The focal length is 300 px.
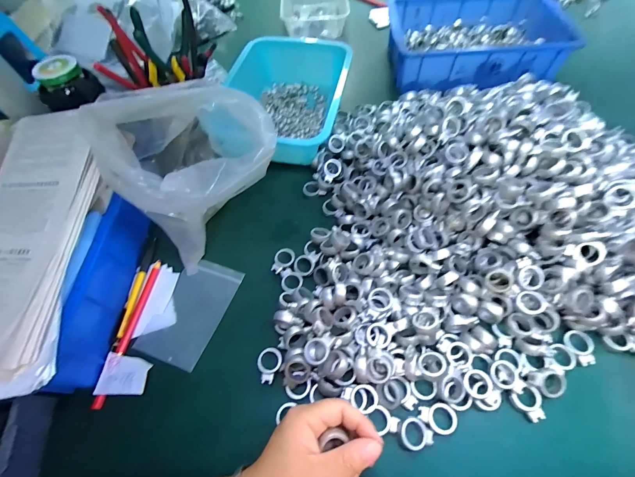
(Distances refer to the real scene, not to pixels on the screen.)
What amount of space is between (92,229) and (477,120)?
0.470m

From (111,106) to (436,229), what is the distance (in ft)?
1.229

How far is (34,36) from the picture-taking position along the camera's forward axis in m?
1.636

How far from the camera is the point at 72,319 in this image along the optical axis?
0.299 m

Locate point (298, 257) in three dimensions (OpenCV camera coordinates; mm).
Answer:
(-24, 25, 387)

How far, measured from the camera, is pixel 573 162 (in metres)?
0.330

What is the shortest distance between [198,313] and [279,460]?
0.630 feet

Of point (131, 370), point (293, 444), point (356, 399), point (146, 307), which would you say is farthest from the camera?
point (146, 307)

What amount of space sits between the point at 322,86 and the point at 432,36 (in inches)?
9.02

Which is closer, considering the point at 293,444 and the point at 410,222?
the point at 293,444

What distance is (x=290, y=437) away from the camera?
0.800 ft

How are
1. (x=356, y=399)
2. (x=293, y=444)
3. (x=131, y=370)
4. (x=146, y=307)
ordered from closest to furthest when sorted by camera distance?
(x=293, y=444) → (x=356, y=399) → (x=131, y=370) → (x=146, y=307)

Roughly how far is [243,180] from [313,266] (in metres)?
0.132

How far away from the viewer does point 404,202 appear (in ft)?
1.335

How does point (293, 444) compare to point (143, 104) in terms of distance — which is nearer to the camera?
point (293, 444)

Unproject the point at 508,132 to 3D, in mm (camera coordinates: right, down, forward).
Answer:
(224, -124, 356)

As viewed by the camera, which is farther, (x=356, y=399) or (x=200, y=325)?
(x=200, y=325)

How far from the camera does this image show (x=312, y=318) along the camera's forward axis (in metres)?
0.330

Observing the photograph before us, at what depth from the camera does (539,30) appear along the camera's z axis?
570 mm

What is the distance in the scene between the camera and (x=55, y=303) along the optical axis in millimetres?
275

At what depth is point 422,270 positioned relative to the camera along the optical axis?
366mm

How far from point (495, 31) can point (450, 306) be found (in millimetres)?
577

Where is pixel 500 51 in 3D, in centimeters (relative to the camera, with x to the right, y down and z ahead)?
(29.9, -30.6, 49.6)
